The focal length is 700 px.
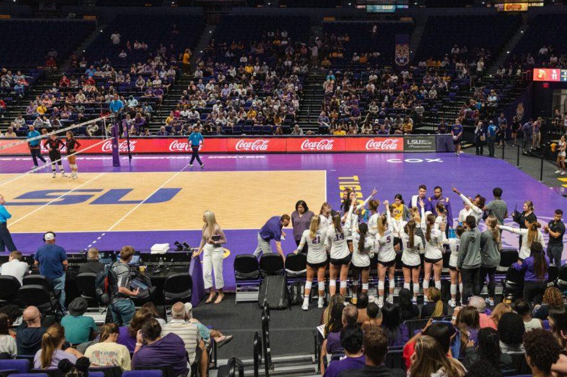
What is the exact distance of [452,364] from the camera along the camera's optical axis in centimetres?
604

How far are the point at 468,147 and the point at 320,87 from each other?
10.7 m

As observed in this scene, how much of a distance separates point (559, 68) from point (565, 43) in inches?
255

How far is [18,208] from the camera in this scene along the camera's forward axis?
23.3m

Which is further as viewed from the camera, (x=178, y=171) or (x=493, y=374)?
(x=178, y=171)

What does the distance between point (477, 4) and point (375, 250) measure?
1697 inches

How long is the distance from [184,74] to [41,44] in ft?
36.8

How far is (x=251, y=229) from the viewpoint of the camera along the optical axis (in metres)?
19.6

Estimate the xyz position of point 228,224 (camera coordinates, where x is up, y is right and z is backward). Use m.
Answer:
(-1.03, -1.60, -20.24)

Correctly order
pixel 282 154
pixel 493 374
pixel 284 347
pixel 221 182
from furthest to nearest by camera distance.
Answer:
pixel 282 154, pixel 221 182, pixel 284 347, pixel 493 374

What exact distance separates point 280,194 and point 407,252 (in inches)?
452

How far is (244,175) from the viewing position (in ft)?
95.4

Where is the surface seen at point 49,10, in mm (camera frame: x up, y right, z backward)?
(13588, -17821, -53824)

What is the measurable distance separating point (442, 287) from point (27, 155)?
26403 millimetres

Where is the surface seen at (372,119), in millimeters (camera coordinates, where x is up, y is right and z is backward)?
(3838, 4892, -38604)

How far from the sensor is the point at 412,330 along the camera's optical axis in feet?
31.2

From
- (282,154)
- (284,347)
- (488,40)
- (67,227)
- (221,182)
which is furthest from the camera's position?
(488,40)

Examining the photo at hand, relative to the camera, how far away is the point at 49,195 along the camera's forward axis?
25.5 meters

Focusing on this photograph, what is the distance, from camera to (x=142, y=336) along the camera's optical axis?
8258mm

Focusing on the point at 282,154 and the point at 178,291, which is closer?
the point at 178,291

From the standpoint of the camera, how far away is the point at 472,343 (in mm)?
7841

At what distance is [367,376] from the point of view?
5887mm

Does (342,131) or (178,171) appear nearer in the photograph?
(178,171)
